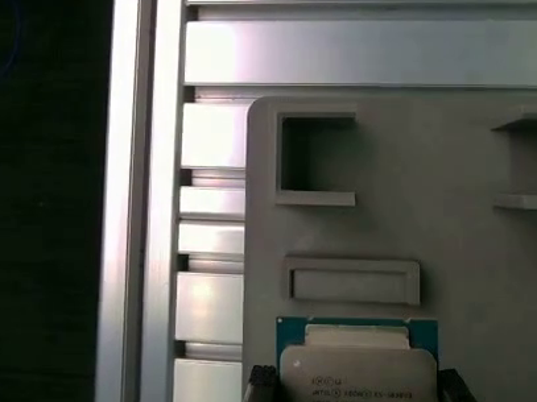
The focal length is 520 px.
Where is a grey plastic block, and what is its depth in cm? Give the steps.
Pixel: (310, 278)
Opposite edges: (284, 277), (419, 283)
Apparent size = √((419 - 284)² + (283 - 277)²) = 135 px
Actual size ≈ 5.6 cm
Depth = focal length · actual size / apparent size = 520 · 5.6 / 135 = 21.6 cm
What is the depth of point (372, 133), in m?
0.234
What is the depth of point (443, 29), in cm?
24.0
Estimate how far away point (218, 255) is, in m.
0.243
